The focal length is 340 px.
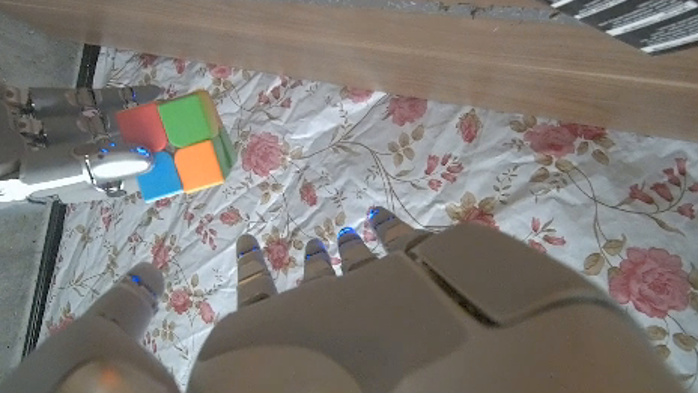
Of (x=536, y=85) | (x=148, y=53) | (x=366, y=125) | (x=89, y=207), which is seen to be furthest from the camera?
(x=89, y=207)

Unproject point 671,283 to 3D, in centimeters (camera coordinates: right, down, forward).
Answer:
(38.0, 9.7, 46.9)

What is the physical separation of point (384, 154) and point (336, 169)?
0.084m

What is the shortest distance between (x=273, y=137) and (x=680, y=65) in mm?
508

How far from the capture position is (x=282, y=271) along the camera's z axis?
1.961 feet

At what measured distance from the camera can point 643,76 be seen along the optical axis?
0.358m

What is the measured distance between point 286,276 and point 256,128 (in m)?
0.260

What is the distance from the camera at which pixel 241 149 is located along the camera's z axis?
628 millimetres

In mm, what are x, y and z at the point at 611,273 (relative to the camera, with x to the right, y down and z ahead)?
(323, 89, 478)

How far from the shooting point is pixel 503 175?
52.4cm

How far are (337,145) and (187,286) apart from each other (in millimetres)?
399

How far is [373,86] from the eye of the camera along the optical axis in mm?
551

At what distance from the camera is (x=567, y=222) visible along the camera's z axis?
49.7 centimetres

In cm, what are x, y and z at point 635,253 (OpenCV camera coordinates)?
(34.9, 6.6, 47.8)

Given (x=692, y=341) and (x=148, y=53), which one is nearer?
(x=692, y=341)

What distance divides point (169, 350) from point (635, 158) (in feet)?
2.712

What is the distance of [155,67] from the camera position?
681mm

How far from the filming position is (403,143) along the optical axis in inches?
22.07

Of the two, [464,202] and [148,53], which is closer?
[464,202]

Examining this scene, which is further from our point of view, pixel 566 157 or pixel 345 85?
pixel 345 85

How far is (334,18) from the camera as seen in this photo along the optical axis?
1.182ft

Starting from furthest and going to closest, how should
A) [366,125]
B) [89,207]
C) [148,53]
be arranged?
[89,207]
[148,53]
[366,125]

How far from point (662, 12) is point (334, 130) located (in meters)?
0.441
